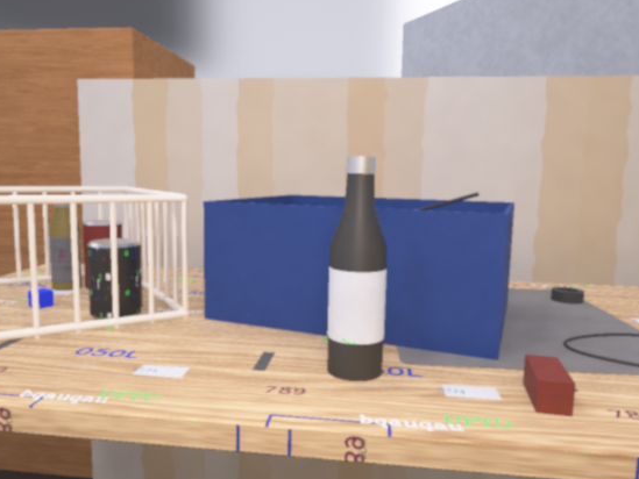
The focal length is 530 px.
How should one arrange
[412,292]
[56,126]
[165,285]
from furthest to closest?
[56,126]
[165,285]
[412,292]

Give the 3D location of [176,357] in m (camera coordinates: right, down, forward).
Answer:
(-0.165, 0.136, 0.609)

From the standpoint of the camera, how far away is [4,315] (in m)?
0.762

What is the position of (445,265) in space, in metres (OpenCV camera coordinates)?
(0.148, 0.031, 0.634)

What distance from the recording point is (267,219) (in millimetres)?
712

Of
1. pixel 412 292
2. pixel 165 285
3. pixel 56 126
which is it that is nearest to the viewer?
pixel 412 292

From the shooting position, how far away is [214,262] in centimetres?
74.8

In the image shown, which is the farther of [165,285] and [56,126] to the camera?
[56,126]

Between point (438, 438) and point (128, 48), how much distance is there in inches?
50.31

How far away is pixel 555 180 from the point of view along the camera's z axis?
1225 millimetres

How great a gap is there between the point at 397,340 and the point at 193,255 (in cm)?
79.1

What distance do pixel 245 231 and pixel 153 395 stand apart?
28.0 centimetres

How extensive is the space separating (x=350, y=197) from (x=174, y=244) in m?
0.354

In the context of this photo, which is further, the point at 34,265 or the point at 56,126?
the point at 56,126

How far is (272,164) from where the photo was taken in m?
1.286

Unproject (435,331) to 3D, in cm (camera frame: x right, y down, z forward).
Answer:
(14.0, 11.1, 64.6)

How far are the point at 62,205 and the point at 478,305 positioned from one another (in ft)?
2.337

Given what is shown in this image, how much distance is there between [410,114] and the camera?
4.066 ft

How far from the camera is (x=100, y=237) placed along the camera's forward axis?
36.01 inches

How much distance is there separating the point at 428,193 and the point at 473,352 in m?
0.672

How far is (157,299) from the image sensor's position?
34.73 inches

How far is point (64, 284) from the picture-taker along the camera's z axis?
927mm
